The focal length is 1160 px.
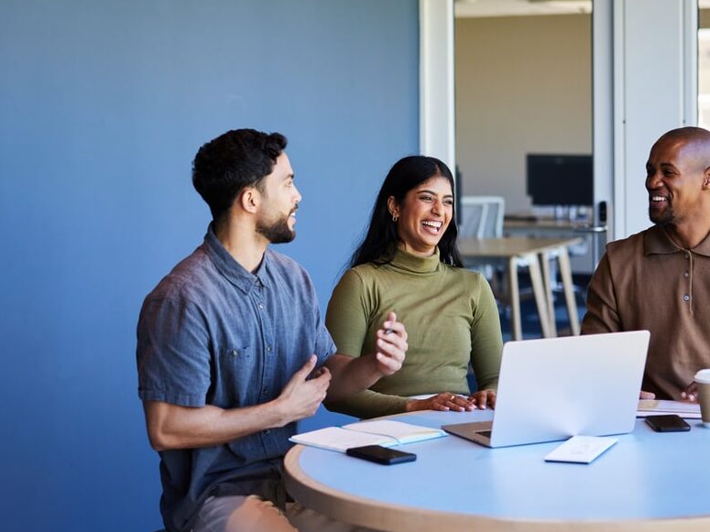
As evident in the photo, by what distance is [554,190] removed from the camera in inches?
408

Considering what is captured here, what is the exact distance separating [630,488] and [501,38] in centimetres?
1143

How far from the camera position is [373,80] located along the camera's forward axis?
496cm

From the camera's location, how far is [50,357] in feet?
10.2

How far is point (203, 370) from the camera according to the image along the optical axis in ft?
7.52

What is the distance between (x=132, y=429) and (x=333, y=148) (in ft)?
5.36

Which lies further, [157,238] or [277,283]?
[157,238]

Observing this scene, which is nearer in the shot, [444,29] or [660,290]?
[660,290]

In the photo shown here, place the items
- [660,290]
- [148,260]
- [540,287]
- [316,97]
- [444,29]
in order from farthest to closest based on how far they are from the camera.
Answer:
[540,287] → [444,29] → [316,97] → [148,260] → [660,290]

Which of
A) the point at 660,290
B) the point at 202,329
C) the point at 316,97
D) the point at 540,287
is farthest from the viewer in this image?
the point at 540,287

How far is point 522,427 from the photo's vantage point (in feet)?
6.70

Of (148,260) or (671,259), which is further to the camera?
(148,260)

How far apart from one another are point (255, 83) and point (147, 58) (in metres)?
0.64

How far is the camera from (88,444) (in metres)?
3.29

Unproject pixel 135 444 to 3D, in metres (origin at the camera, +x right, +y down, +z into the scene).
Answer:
(-0.66, 0.54, 3.48)

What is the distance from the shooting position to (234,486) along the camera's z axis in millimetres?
2374

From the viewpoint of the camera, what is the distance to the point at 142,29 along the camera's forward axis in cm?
346

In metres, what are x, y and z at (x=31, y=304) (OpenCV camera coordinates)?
(-0.85, 0.10, 3.03)

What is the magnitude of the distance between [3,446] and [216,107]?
4.53 ft

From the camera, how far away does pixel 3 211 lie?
293 centimetres

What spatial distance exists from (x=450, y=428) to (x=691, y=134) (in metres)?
1.10

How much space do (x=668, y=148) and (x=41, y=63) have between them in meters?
1.64

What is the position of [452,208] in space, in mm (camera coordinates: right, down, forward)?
(264, -157, 3147)
